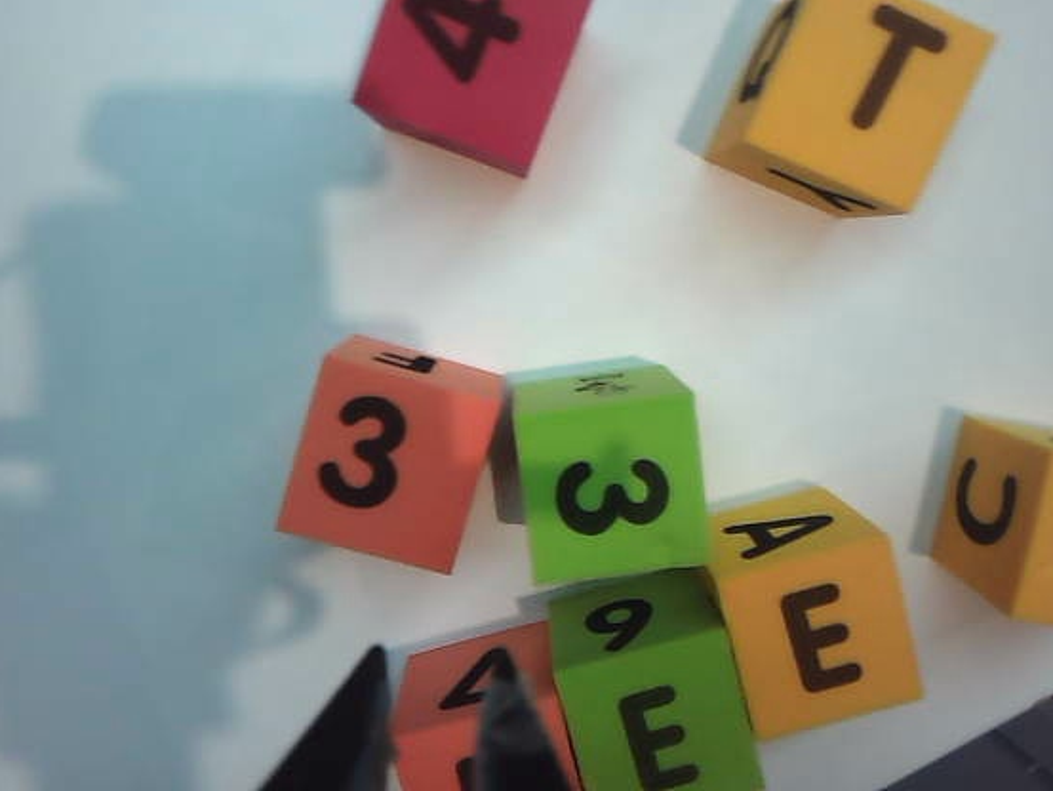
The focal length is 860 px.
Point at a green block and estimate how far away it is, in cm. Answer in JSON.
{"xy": [644, 662], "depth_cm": 24.6}
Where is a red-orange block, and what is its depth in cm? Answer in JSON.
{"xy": [395, 446], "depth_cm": 23.7}
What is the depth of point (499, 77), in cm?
22.6
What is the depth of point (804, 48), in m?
0.226
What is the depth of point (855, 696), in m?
0.248
